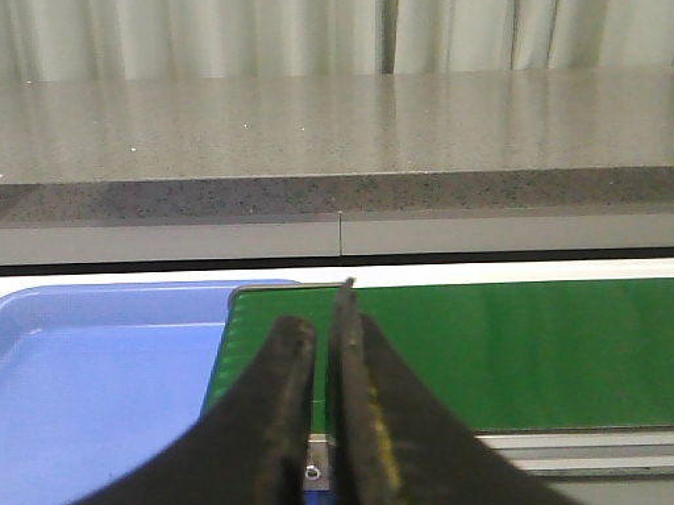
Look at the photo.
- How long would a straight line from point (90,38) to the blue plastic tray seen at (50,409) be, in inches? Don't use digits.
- Thirty-three inches.
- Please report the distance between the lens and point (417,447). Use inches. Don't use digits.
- Three inches.
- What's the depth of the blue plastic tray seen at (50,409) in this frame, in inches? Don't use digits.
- Seventeen inches.
